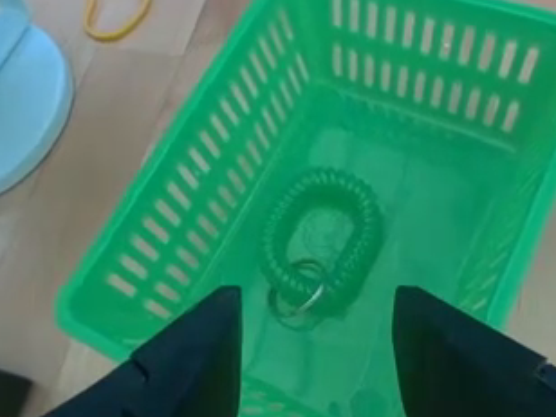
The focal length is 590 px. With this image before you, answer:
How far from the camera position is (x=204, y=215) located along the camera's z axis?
212mm

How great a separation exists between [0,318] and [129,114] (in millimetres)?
104

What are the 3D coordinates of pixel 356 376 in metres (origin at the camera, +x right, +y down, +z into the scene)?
(0.027, 0.057, 0.200)

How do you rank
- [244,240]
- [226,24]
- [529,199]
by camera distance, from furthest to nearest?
[226,24]
[244,240]
[529,199]

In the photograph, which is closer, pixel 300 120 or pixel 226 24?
pixel 300 120

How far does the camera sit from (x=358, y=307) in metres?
0.210

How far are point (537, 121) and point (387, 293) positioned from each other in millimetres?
80

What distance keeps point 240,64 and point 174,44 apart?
9.0 cm

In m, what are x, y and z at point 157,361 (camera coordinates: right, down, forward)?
(-0.015, 0.019, 0.073)

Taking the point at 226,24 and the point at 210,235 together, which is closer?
the point at 210,235

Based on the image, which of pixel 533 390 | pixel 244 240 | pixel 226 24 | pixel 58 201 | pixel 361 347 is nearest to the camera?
pixel 533 390

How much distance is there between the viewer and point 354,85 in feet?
0.794

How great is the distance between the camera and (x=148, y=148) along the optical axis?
0.256 metres

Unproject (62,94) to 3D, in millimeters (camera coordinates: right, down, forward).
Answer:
(-100, -53, 268)

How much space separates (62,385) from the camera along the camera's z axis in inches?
8.56

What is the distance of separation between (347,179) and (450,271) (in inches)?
2.00

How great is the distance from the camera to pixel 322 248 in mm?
217

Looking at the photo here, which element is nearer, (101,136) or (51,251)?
(51,251)

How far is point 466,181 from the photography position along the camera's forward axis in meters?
0.223

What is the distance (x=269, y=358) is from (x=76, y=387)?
0.074 m

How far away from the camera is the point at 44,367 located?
22.2 centimetres

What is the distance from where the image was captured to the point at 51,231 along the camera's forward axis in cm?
24.7

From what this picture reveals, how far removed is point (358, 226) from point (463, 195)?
0.042 m
